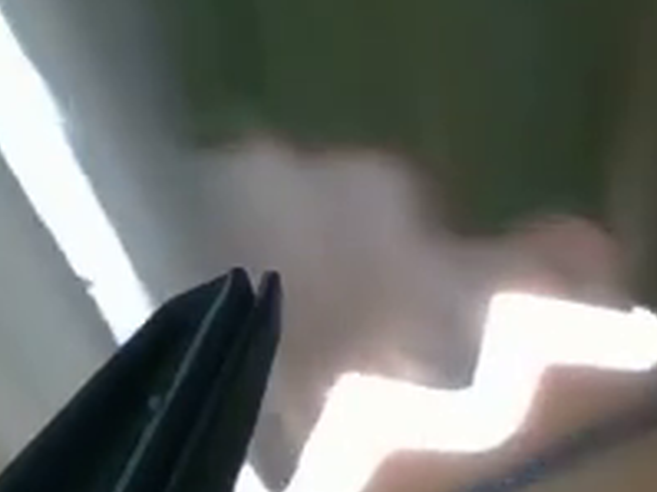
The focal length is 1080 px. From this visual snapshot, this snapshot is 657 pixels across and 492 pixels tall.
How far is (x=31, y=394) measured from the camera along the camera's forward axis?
0.80 metres

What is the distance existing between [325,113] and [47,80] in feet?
0.47

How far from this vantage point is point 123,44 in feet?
2.08

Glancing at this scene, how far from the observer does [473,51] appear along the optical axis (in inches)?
19.89

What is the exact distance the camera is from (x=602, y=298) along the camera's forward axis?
97.5 cm

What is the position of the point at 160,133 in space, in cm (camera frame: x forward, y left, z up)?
(68.3, 9.3, 6.4)

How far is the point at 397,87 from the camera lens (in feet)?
1.86

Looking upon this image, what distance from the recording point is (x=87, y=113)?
642mm

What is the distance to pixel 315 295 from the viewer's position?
0.87 m

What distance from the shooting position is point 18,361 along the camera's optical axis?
0.77 m

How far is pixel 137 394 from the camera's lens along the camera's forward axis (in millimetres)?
139

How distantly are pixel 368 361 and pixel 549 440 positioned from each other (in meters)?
0.17

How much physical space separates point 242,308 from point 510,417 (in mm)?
836

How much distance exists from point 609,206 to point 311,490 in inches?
19.27

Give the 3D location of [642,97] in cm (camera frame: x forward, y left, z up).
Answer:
(46.1, -13.5, 6.6)

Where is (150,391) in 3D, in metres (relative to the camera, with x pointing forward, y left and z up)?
(0.139, 0.021, -0.018)
